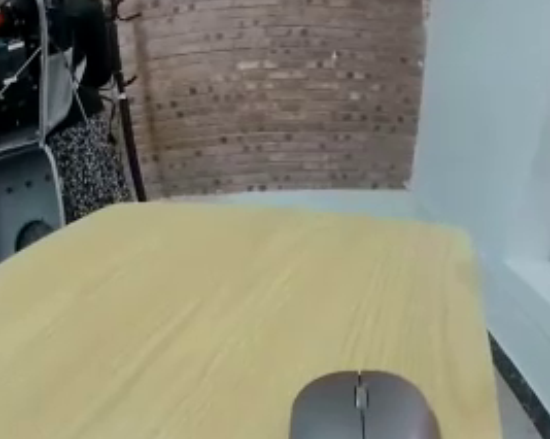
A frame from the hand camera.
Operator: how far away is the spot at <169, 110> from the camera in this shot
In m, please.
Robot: 1.92 m
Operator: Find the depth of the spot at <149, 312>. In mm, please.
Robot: 240 mm
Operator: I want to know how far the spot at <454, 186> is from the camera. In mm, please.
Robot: 1368 mm
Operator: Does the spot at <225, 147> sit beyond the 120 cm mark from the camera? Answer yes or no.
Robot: yes
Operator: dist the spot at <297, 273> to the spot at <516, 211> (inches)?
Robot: 40 in
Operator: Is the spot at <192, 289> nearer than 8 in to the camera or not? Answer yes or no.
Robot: no
